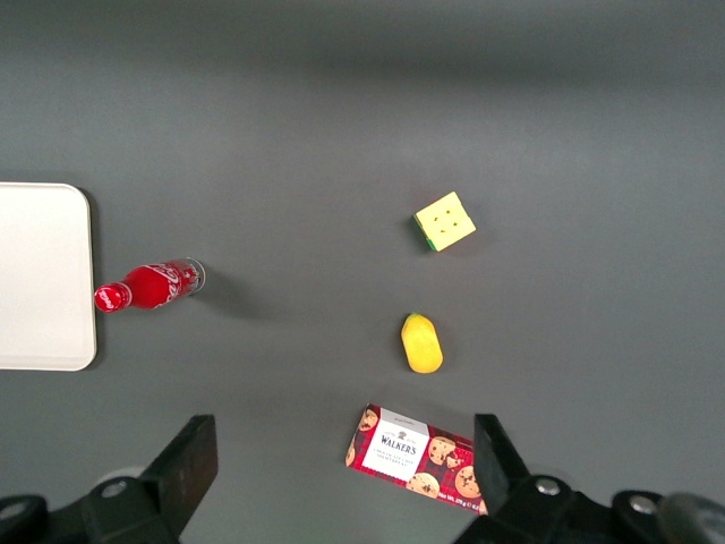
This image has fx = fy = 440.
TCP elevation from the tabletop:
0.469 m.
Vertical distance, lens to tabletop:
0.618 m.
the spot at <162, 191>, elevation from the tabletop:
0.000 m.
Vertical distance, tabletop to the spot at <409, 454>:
0.037 m.
